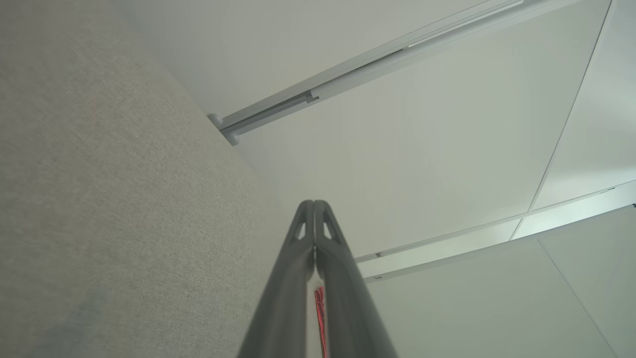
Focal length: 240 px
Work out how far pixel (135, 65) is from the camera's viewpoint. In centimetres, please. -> I'd say 24.8 cm.
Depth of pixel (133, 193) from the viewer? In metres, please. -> 0.191 m, roughly.
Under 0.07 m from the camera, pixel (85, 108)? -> nope
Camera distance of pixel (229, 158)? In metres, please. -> Roughly 0.381 m.
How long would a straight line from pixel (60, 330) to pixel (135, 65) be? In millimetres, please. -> ~249 mm
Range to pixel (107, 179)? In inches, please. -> Depth: 6.8 in.
